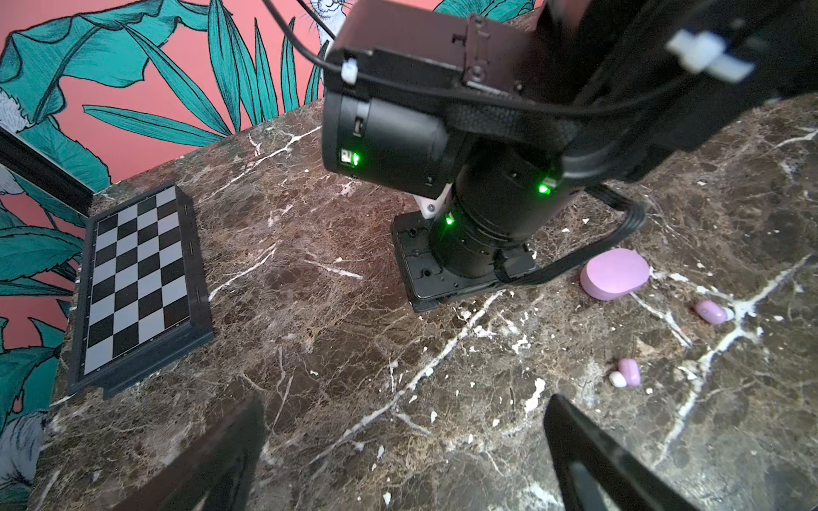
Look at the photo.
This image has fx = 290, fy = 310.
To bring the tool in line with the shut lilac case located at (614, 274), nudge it right.
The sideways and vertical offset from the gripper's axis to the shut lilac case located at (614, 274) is 21.4 centimetres to the right and 6.2 centimetres down.
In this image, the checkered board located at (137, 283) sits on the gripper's left.
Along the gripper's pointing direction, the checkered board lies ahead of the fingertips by 23.0 centimetres.
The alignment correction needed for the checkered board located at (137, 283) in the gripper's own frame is 31.0 centimetres to the left and 10.4 centimetres down.
